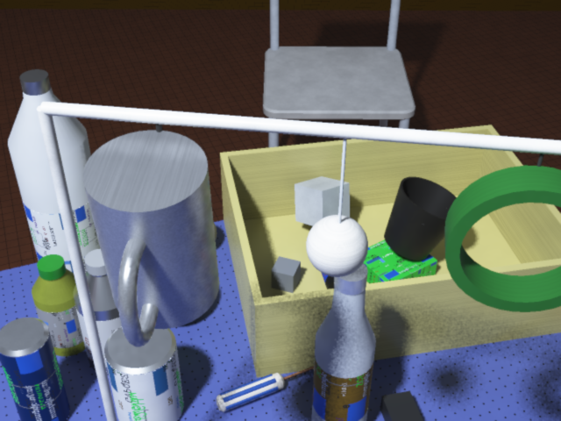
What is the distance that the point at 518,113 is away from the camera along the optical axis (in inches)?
118.96

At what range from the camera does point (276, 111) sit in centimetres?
213.7

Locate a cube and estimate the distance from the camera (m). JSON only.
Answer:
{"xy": [320, 199], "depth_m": 1.015}

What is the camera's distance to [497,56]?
3418mm

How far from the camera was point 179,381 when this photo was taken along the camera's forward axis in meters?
0.808

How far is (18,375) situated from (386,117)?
1.560 metres

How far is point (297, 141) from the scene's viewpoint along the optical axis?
285.3cm

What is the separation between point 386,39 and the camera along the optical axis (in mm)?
3550

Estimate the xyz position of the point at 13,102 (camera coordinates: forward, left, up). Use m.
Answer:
(3.080, 1.095, 0.444)

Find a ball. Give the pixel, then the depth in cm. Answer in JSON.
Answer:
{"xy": [337, 246], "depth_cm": 46.2}

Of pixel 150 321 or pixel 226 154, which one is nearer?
pixel 150 321

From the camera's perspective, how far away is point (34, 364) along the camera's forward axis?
0.751 metres

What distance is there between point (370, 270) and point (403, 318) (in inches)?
5.19

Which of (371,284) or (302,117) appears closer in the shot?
(371,284)

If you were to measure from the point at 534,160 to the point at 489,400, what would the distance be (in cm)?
206.1

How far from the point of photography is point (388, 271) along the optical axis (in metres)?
0.981

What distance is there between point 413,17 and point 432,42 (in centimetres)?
28.2

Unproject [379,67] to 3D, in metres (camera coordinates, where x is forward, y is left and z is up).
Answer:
(2.347, -0.311, 0.448)

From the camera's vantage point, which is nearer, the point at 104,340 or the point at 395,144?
the point at 104,340
